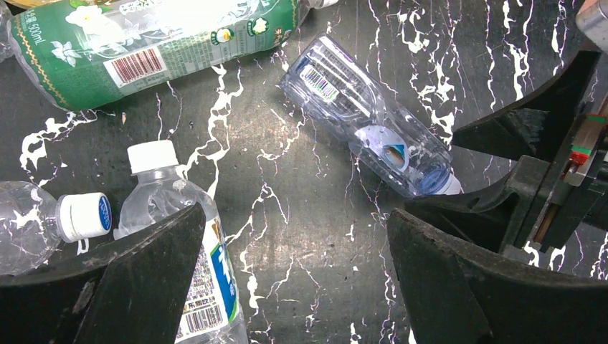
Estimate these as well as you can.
**Which way should the wrist shift in the image, left or right, to go from hovering above the blue-labelled bottle near 328,85 to hovering above the green bottle near 100,49?**
Left.

**Suppose two grippers wait at opposite side edges of the image. Which one, right or left, has the shorter reach to the green bottle near 100,49?**
Left.

